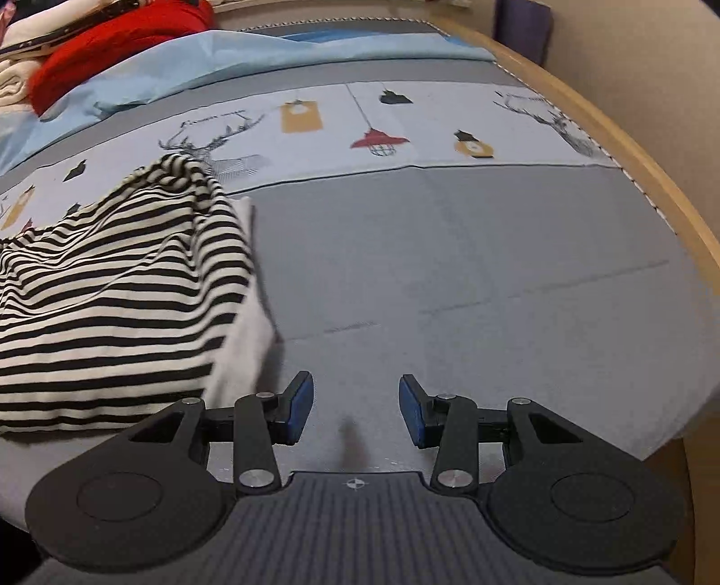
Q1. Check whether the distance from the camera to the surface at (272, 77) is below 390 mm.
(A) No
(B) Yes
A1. (A) No

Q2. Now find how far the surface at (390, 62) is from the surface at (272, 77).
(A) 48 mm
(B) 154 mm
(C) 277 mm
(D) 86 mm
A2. (C) 277 mm

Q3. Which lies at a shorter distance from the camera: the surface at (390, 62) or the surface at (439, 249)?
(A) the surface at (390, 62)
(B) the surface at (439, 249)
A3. (B) the surface at (439, 249)

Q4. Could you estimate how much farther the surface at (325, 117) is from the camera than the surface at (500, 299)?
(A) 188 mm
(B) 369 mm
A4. (A) 188 mm

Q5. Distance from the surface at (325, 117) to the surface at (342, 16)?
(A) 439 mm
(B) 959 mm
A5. (B) 959 mm

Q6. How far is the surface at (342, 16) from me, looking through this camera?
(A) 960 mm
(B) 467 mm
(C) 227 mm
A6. (A) 960 mm

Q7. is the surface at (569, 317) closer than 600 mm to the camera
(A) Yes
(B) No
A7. (A) Yes

